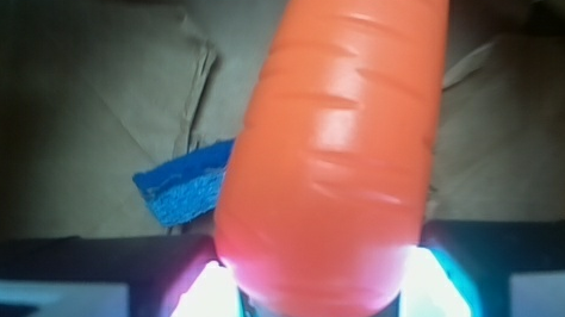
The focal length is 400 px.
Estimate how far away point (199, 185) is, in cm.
14.0
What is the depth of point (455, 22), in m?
0.177
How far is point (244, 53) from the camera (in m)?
0.176
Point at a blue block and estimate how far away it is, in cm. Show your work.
Location: (184, 188)
Opposite edges: (182, 156), (205, 214)
Apparent size = sqrt((205 - 182)^2 + (214 - 156)^2) = 62 px
Physical size: about 2.3 cm
Depth = focal length * physical size / apparent size = 400 * 2.3 / 62 = 14.8 cm
